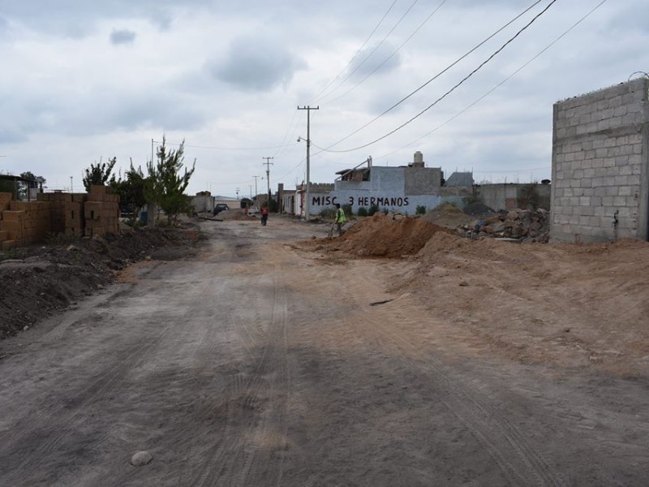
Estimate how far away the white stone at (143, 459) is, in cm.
403.9
